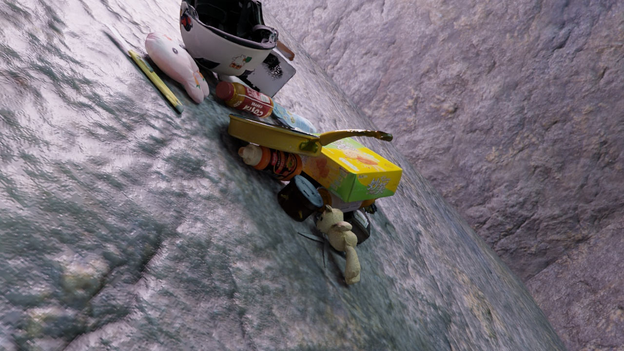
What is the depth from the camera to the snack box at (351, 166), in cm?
99.7
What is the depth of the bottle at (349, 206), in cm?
102.7
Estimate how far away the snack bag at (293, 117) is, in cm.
129.4
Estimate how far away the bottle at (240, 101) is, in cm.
104.3
